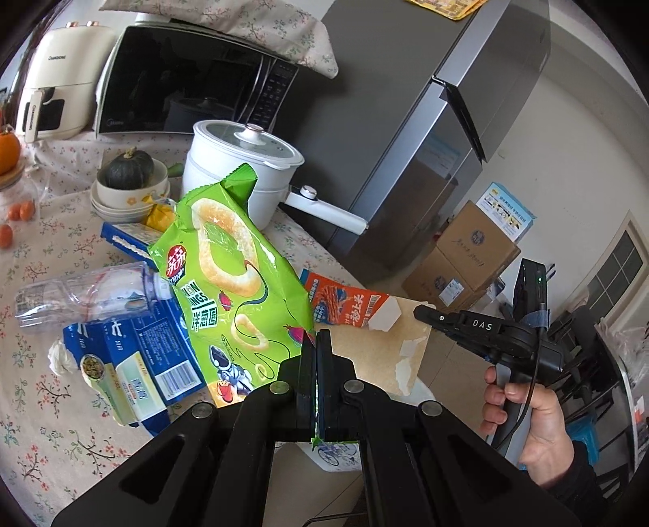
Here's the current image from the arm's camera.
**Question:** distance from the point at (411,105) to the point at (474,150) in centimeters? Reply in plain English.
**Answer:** Straight-line distance, the point at (411,105) to the point at (474,150): 51.7 cm.

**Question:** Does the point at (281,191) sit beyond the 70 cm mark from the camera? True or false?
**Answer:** false

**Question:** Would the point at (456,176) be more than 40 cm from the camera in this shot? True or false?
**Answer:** true

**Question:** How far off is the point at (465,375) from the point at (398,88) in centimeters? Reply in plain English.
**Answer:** A straight line from the point at (398,88) to the point at (465,375) would be 128.5 cm long.

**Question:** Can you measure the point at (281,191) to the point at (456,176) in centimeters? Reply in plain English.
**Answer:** Taking depth into account, the point at (281,191) and the point at (456,176) are 79.0 cm apart.

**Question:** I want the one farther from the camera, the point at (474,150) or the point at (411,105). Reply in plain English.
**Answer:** Given the point at (474,150) and the point at (411,105), the farther one from the lens is the point at (474,150).

